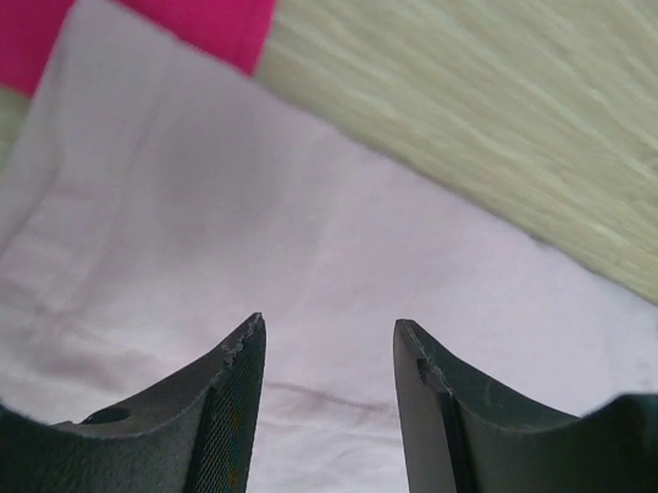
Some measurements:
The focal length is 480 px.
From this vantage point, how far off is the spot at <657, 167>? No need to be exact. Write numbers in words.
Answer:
Thirty centimetres
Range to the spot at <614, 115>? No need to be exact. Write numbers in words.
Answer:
Twenty-seven centimetres
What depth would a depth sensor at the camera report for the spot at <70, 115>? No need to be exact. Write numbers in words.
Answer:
Sixteen centimetres
